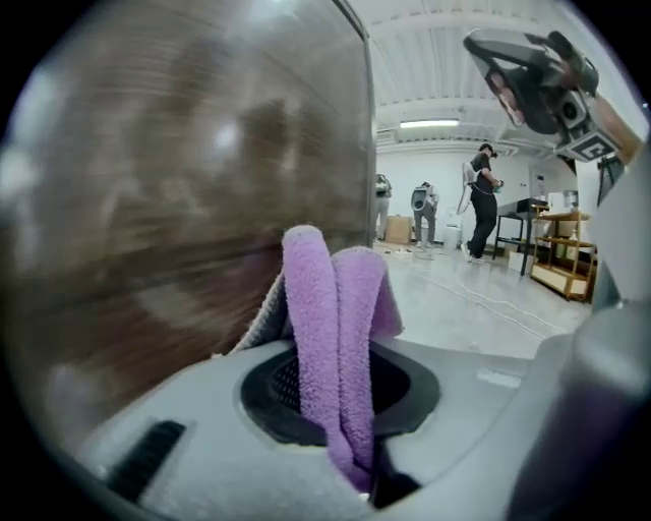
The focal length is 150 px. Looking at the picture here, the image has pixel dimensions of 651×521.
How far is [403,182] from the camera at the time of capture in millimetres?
3778

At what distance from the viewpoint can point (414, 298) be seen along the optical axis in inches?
30.88

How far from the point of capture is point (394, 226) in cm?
351.4

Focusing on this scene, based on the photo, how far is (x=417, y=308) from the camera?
0.68m

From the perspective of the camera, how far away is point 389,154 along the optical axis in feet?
12.46

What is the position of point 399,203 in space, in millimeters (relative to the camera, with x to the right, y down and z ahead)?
(1918, -1532, 3932)

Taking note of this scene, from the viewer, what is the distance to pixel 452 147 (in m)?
2.73

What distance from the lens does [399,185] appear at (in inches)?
151.43

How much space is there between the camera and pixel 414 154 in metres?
3.45

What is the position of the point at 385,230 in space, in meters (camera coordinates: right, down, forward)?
(1.351, -0.680, 3.640)

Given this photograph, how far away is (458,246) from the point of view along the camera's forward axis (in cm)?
293.9

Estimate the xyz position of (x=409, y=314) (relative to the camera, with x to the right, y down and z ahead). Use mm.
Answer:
(363, 262, 636)
